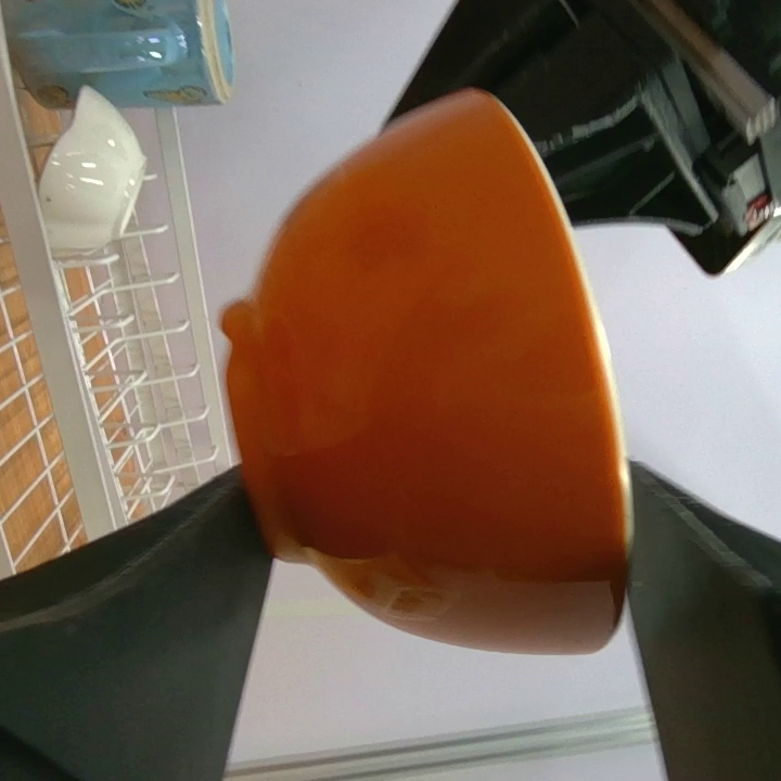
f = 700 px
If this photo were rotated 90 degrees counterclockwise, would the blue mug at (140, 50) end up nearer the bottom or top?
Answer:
bottom
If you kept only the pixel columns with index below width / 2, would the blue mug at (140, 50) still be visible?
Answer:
yes
